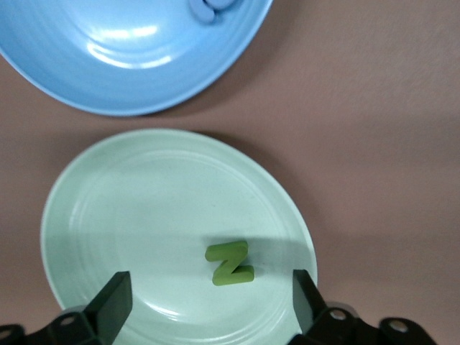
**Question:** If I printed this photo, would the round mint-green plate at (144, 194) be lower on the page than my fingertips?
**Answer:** no

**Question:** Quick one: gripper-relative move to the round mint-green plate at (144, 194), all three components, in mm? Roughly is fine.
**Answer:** left: 53 mm / up: 40 mm / forward: 46 mm

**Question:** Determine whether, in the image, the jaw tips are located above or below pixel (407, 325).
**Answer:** above

